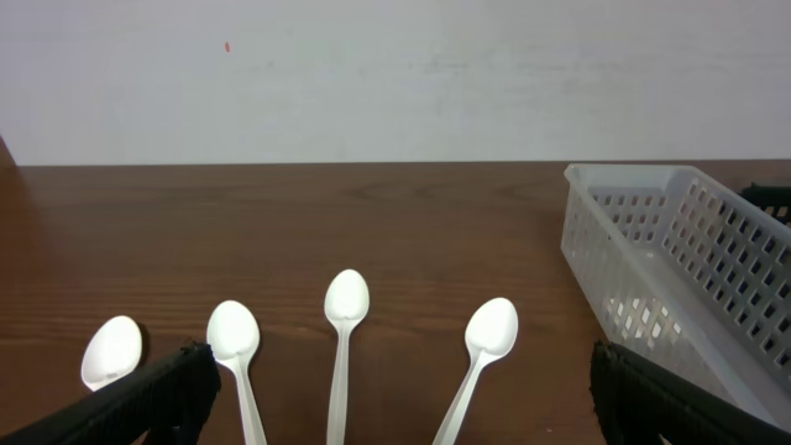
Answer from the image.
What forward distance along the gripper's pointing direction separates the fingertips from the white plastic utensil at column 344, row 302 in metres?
0.204 m

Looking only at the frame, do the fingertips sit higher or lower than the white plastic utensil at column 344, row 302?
lower

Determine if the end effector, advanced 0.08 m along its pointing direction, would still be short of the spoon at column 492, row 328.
yes

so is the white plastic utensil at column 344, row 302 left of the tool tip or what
yes

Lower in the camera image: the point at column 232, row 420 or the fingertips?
the point at column 232, row 420

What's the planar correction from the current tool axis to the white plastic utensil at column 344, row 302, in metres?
left: 0.046 m, down: 0.136 m

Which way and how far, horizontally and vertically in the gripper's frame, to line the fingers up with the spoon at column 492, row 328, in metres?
right: 0.074 m, down: 0.140 m

